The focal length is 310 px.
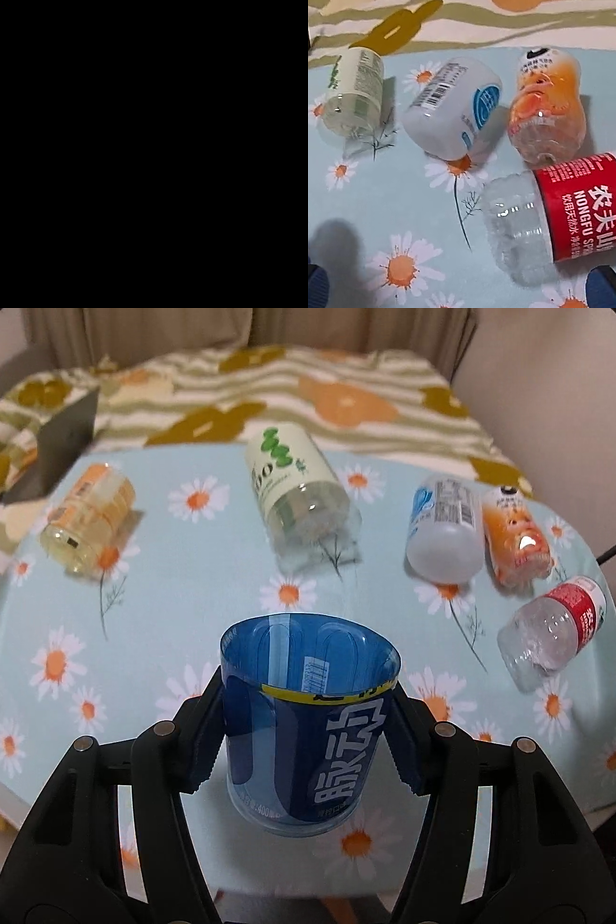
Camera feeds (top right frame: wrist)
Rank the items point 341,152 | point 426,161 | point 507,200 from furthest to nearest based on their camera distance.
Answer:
point 341,152 > point 426,161 > point 507,200

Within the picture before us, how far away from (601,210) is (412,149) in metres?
0.19

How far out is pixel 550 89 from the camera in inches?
8.34

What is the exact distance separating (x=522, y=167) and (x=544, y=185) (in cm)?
8.0

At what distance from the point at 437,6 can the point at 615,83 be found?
60.1 cm

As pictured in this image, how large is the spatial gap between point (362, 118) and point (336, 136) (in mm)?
69

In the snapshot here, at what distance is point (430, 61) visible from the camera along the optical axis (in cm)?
36.2

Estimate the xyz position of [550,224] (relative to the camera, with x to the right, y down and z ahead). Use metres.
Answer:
(0.049, 0.038, 0.161)

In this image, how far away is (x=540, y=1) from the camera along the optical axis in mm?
697

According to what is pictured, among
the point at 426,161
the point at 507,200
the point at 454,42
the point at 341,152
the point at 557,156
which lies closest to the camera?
the point at 507,200

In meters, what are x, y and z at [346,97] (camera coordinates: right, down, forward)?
(-0.111, -0.056, 0.279)

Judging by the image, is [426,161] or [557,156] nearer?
[557,156]

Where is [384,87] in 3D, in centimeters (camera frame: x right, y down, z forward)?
(-9.3, -8.1, 35.9)

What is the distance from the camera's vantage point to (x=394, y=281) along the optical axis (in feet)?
0.74

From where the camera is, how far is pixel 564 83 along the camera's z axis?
8.60 inches

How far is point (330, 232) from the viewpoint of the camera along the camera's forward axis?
0.27 metres

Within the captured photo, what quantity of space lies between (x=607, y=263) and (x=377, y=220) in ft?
0.63

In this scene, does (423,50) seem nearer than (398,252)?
No

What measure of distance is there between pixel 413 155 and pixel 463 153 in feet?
0.20

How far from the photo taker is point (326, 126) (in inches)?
11.77

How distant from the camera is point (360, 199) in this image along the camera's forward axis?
0.28 metres

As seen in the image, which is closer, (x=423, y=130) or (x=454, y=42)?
(x=423, y=130)

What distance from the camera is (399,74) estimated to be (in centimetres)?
36.5
